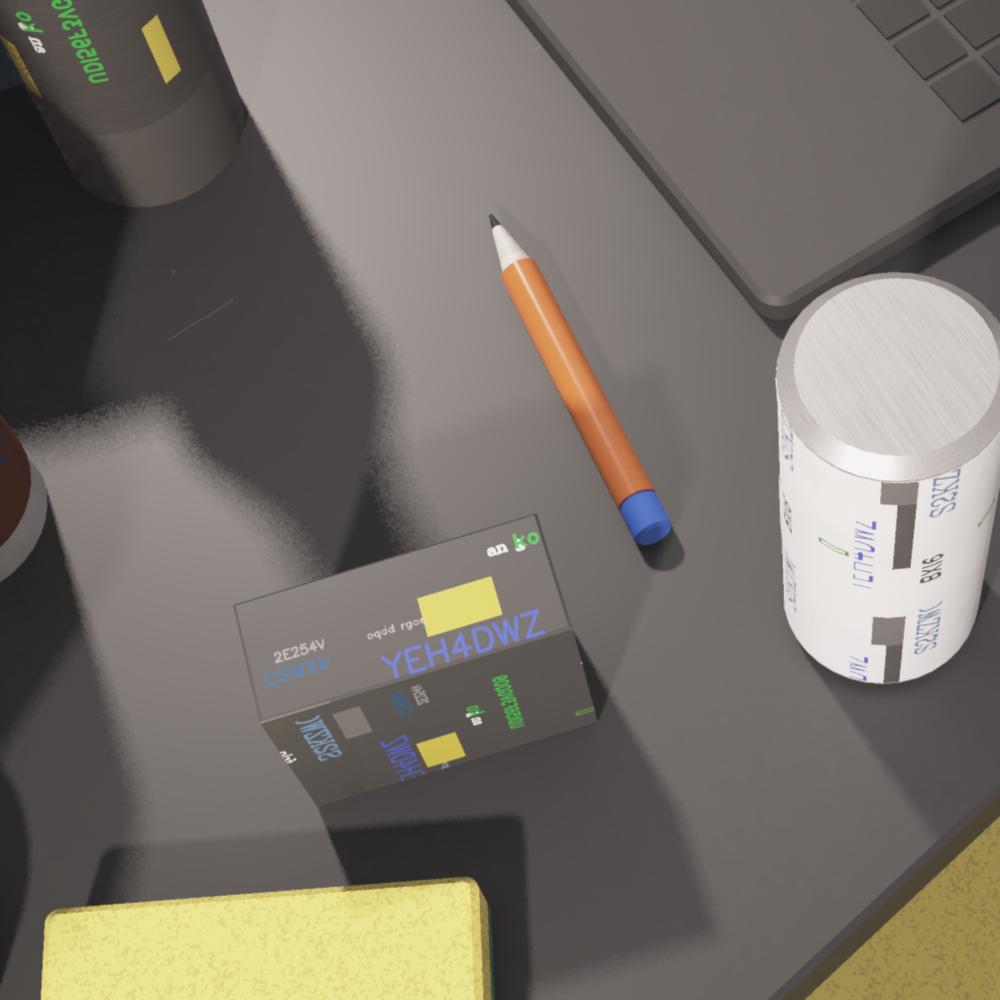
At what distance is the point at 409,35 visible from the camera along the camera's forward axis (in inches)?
27.71

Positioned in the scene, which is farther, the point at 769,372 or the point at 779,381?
the point at 769,372

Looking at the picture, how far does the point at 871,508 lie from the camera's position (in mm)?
485

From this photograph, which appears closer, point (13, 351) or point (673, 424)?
point (673, 424)

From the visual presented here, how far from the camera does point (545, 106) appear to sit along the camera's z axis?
2.246 feet

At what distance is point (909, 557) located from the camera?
50.8cm

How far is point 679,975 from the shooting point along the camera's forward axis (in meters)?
0.561

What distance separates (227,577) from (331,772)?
0.081 metres

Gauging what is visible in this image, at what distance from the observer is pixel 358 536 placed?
0.628 m

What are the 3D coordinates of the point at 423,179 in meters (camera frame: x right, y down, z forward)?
(-0.024, -0.101, 0.679)

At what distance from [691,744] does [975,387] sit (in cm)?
15.5

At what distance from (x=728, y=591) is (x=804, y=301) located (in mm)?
93

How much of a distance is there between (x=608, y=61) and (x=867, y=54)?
0.262ft

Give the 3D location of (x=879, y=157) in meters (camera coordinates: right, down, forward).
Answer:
(0.114, -0.103, 0.646)

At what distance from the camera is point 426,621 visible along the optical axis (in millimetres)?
537

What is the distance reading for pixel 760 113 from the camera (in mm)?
658

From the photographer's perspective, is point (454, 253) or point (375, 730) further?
point (454, 253)
